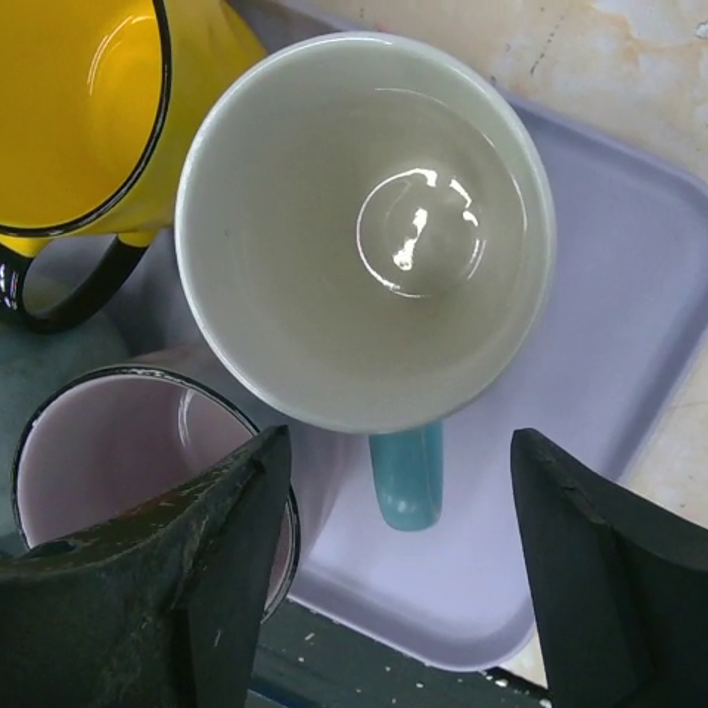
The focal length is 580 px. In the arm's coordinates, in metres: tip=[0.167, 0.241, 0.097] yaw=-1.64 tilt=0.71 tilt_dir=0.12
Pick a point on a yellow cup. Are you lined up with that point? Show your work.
Yellow cup: pixel (80, 99)
Going straight down, the gripper lands at: (401, 437)
Error right in the image ~ -0.133 m
Error up in the image ~ 0.102 m
Image right, in the arm's axes = (cos(yaw), sin(yaw)) = (cos(-1.64), sin(-1.64)) = (-0.069, -0.998)
Image up, in the arm's axes = (-sin(yaw), cos(yaw)) = (0.998, -0.069)
Move = error right * image right + error up * image up = -0.133 * (-0.069, -0.998) + 0.102 * (0.998, -0.069) = (0.111, 0.126) m
Goal = tip + move = (0.167, 0.241) + (0.111, 0.126) = (0.278, 0.367) m
Length of the move = sqrt(0.111**2 + 0.126**2) = 0.168 m
Lined up (within 0.02 m)? 0.168 >= 0.02, so no
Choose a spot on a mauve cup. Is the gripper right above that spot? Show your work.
Mauve cup: pixel (139, 427)
Going straight down, the gripper lands at: (401, 437)
Error right in the image ~ -0.105 m
Error up in the image ~ -0.016 m
Image right, in the arm's axes = (cos(yaw), sin(yaw)) = (cos(-1.64), sin(-1.64)) = (-0.069, -0.998)
Image up, in the arm's axes = (-sin(yaw), cos(yaw)) = (0.998, -0.069)
Move = error right * image right + error up * image up = -0.105 * (-0.069, -0.998) + (-0.016) * (0.998, -0.069) = (-0.009, 0.106) m
Goal = tip + move = (0.167, 0.241) + (-0.009, 0.106) = (0.158, 0.347) m
Length of the move = sqrt((-0.009)**2 + 0.106**2) = 0.106 m
Lined up (within 0.02 m)? 0.106 >= 0.02, so no
